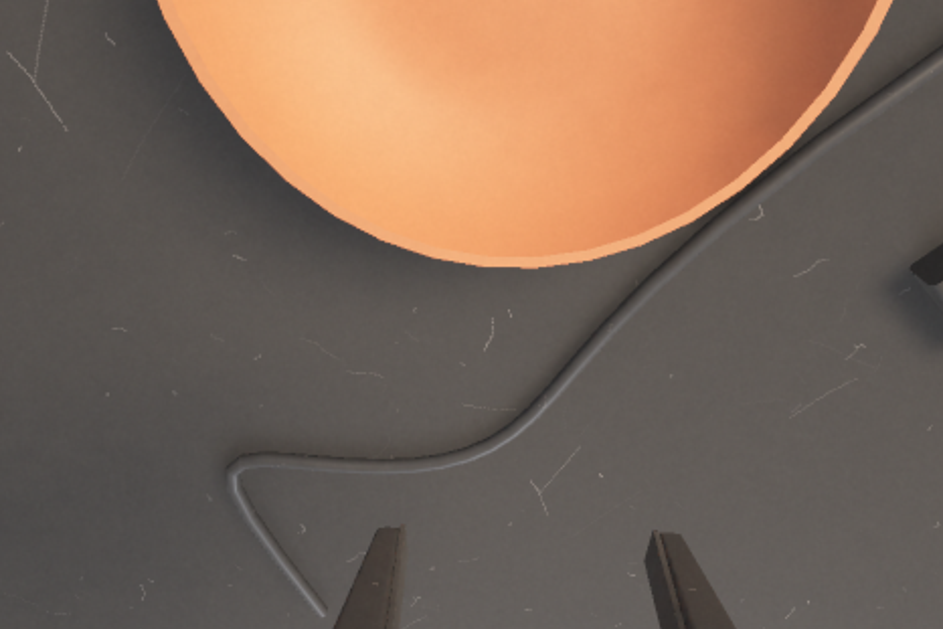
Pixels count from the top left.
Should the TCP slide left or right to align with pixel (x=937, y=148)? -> right
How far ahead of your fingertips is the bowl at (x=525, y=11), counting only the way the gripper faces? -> 4.1in
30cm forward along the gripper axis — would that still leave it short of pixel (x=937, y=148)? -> no
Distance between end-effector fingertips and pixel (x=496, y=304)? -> 4.2in
